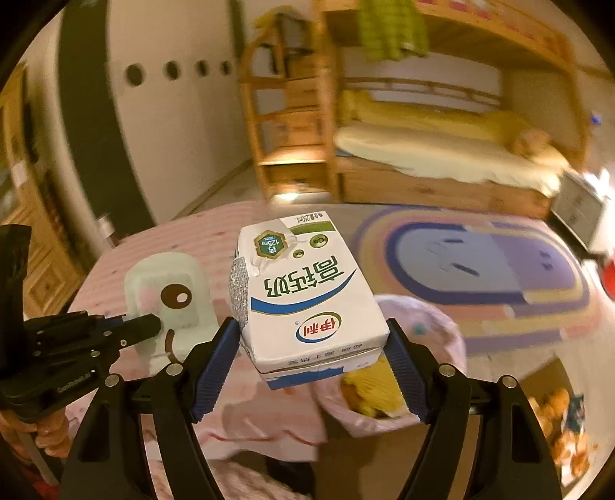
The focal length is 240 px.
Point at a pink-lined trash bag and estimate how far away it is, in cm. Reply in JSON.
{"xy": [426, 325], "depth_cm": 41.7}
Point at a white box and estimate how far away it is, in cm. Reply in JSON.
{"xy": [310, 318], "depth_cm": 10.6}
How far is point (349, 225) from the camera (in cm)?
117.1
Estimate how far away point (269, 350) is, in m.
0.097
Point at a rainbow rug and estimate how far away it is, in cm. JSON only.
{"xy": [504, 276], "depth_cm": 75.8}
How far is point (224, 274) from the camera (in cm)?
32.2
